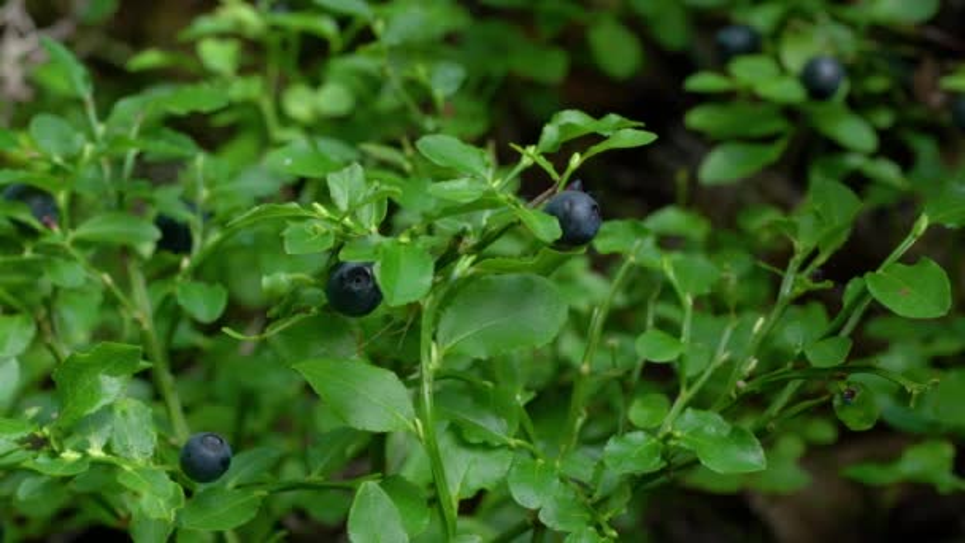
* **the green leaf at [500, 315] length estimate:** 18 mm
* **true width of the green leaf at [500, 315]:** 10 mm
* **the green leaf at [500, 315] depth value:** 248 mm
